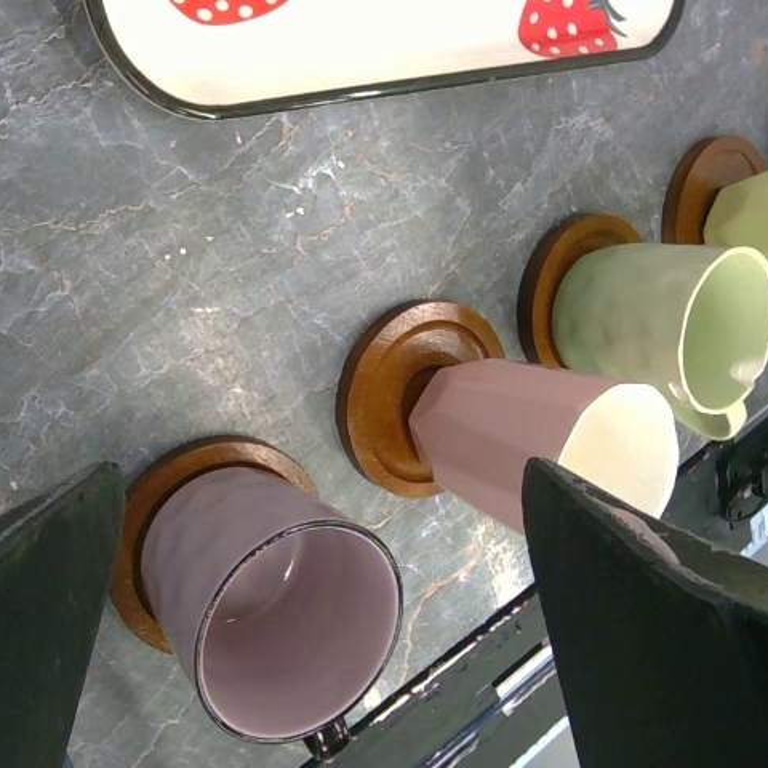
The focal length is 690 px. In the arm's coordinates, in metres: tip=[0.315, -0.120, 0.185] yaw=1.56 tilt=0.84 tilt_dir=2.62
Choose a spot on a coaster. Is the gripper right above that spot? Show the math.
Coaster: pixel (690, 173)
Spot straight below the gripper: (129, 368)
Error right in the picture: about 0.368 m
Error up in the picture: about 0.103 m
Picture right, in the arm's axes = (cos(yaw), sin(yaw)) = (cos(1.56), sin(1.56)) = (0.011, 1.000)
Picture up, in the arm's axes = (-sin(yaw), cos(yaw)) = (-1.000, 0.011)
Move = error right * picture right + error up * picture up = 0.368 * (0.011, 1.000) + 0.103 * (-1.000, 0.011) = (-0.099, 0.369) m
Goal = tip + move = (0.315, -0.120) + (-0.099, 0.369) = (0.216, 0.249) m
Distance to move = sqrt((-0.099)^2 + 0.369^2) = 0.382 m
Lined up (within 0.02 m)? 0.382 >= 0.02, so no
